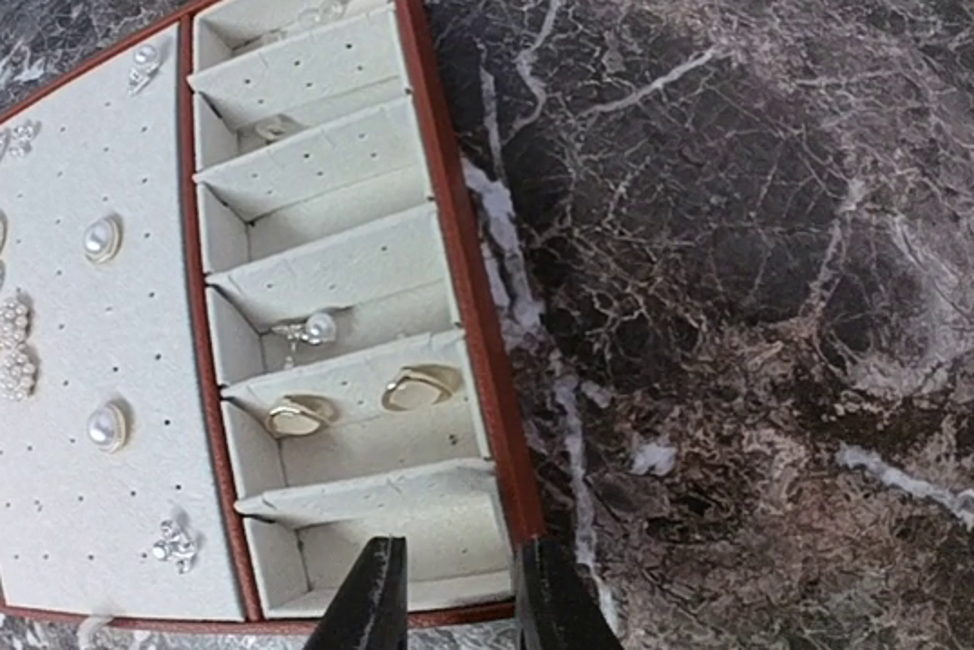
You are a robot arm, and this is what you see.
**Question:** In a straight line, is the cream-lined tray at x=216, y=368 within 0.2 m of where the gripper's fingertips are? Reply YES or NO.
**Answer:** YES

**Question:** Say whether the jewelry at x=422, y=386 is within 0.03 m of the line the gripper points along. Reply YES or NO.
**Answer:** YES

